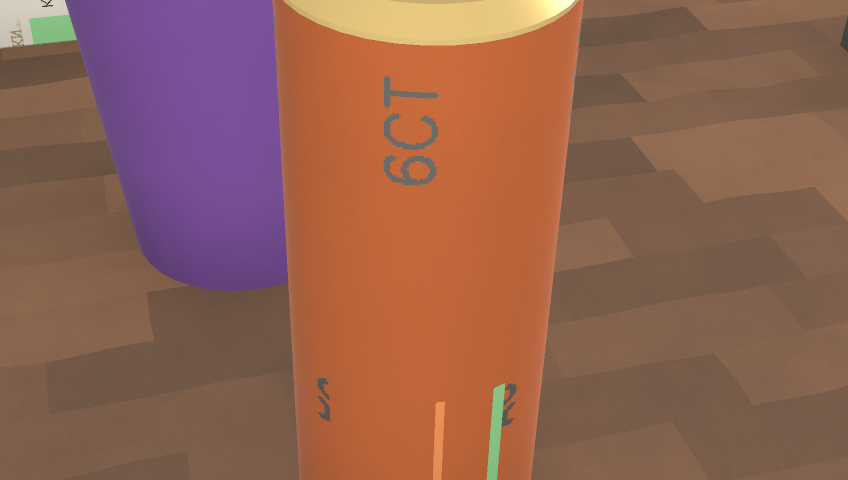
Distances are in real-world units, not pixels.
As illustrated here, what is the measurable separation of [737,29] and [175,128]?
0.259 meters

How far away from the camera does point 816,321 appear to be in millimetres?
336

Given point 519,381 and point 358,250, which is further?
point 519,381

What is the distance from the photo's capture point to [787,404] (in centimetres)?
31.0

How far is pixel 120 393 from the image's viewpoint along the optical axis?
308 mm

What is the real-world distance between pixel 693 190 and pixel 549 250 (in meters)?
0.170

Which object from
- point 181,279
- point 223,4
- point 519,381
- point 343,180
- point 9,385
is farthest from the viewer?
point 181,279

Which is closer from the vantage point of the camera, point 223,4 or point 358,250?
point 358,250

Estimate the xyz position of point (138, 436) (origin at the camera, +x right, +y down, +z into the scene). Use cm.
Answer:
(-6.9, 4.8, 29.6)

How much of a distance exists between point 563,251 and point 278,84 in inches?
6.40

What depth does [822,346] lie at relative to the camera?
328 millimetres

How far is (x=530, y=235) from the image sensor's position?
21.8 cm

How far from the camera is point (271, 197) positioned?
0.321 metres

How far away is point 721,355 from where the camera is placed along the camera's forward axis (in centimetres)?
32.4

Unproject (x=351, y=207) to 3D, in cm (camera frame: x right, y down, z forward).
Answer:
(-1.2, -0.6, 20.8)

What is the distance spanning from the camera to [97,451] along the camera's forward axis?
0.292 metres

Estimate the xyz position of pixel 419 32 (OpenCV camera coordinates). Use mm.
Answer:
(-1, -32, 186)

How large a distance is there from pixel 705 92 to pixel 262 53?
0.663 ft

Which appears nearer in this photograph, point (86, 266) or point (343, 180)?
point (343, 180)

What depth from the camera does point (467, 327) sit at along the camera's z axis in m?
0.222

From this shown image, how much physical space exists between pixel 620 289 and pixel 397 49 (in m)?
0.175

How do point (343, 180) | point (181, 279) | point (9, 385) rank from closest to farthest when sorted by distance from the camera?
point (343, 180) < point (9, 385) < point (181, 279)

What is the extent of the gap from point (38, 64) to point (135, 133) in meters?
0.151
